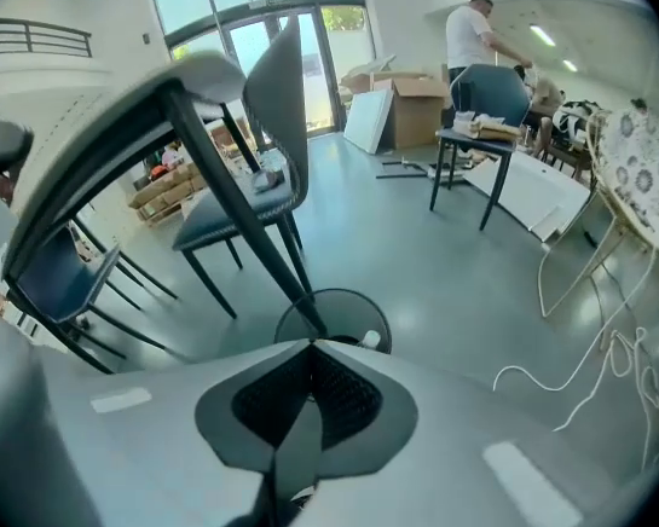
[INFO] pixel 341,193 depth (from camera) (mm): 1243
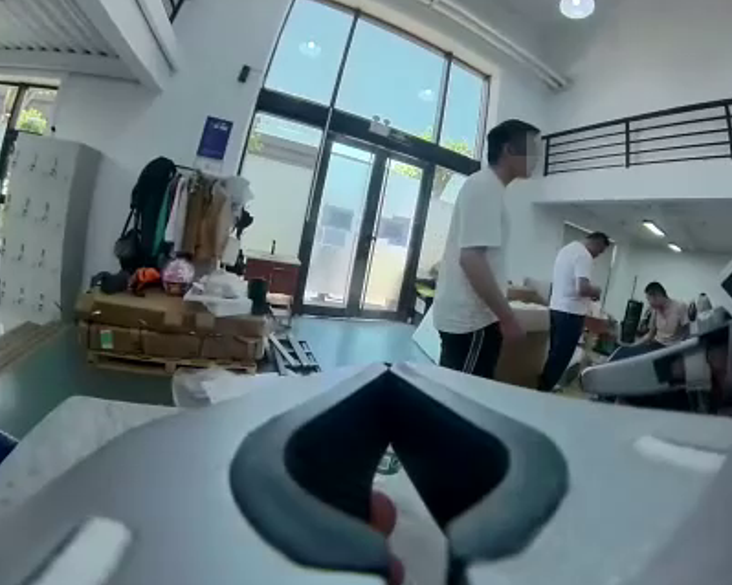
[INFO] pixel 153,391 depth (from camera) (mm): 1506
